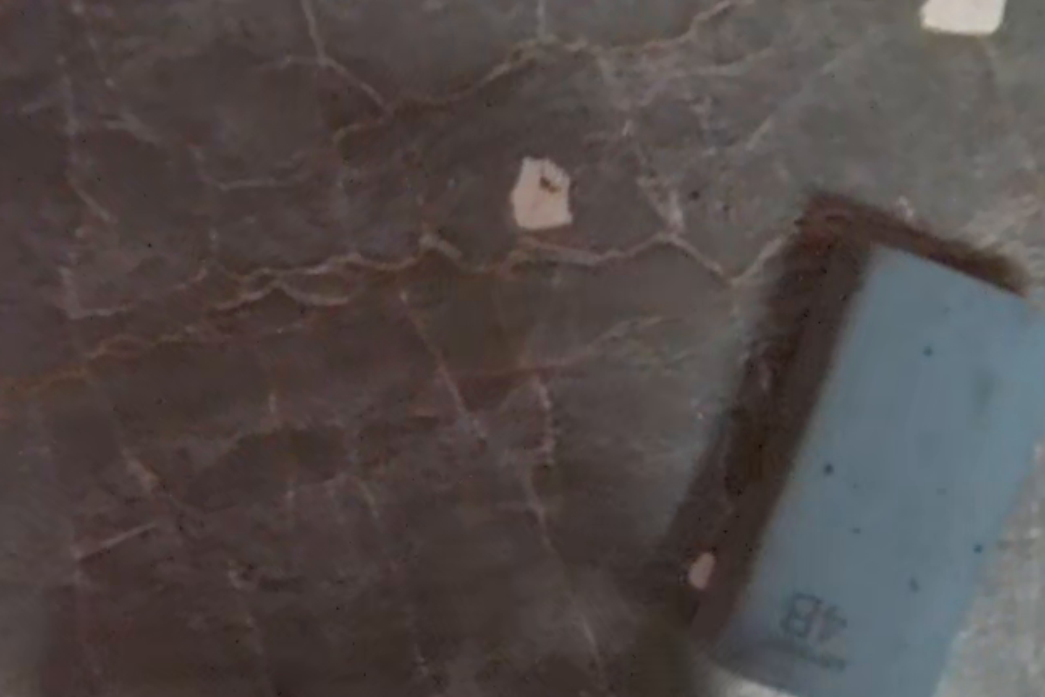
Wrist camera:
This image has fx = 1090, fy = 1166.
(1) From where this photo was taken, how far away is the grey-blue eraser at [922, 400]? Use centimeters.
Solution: 11.1
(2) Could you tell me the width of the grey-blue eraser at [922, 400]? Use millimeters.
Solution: 24
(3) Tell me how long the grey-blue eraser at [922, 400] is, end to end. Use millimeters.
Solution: 44
